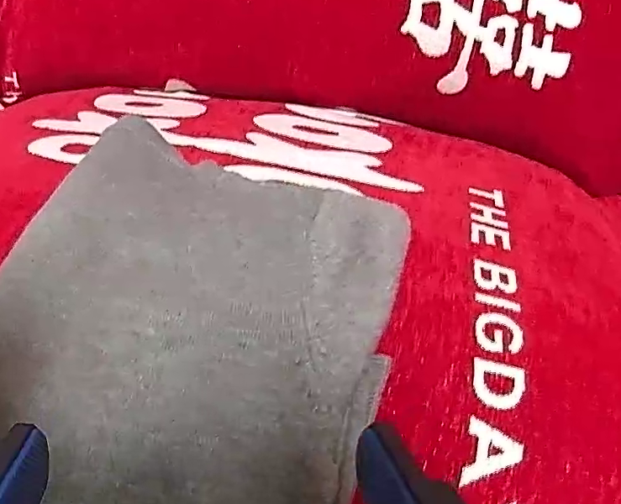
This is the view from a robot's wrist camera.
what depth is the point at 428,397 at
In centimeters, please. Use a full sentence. The point at 428,397 sits 26.3cm from the camera.
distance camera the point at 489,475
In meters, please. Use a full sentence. The estimated depth of the point at 489,475 from the camera is 0.234m.
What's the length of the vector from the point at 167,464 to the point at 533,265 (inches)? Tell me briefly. Straight-line distance, the point at 167,464 to the point at 533,265: 12.1in.
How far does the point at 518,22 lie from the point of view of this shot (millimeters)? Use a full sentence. In camera coordinates, the point at 518,22 has a depth of 478mm.
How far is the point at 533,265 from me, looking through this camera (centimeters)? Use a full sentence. The range from the camera to the point at 533,265 is 37.2cm.
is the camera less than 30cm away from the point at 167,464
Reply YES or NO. YES
